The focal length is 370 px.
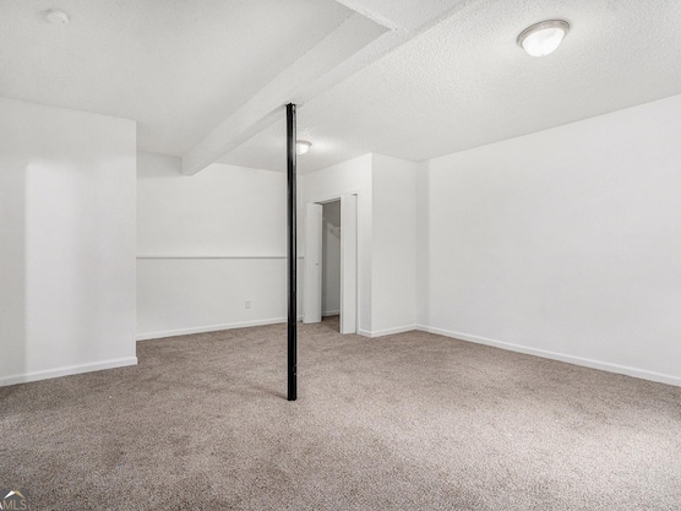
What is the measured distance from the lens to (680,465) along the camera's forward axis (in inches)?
74.1

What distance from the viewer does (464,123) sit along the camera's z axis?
368 centimetres

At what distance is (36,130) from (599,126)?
5.05m

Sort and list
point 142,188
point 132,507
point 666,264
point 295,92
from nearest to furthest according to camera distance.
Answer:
point 132,507 → point 295,92 → point 666,264 → point 142,188

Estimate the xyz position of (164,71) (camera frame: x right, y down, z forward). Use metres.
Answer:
(-1.28, -1.34, 2.69)

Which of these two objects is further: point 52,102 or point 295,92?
point 52,102

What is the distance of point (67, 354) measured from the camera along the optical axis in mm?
3280

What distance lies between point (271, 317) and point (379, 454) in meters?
3.98

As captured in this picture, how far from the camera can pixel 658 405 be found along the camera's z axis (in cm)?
264

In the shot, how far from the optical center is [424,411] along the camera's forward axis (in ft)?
8.28

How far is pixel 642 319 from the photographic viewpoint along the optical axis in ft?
10.5

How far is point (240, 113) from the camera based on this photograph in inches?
130

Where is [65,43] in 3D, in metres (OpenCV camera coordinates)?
(-1.73, -1.33, 2.33)

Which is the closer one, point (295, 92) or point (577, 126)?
point (295, 92)

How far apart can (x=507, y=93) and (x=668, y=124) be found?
1404 mm

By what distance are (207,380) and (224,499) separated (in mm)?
1648

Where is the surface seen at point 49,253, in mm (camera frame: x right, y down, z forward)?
(-2518, -22, 3207)

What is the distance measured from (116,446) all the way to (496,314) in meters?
3.81

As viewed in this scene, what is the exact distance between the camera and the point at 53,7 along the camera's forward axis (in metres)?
1.98

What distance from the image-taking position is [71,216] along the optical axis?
10.8 ft

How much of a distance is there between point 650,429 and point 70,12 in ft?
13.7

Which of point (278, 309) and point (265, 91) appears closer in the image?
point (265, 91)

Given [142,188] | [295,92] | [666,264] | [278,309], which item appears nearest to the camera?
[295,92]
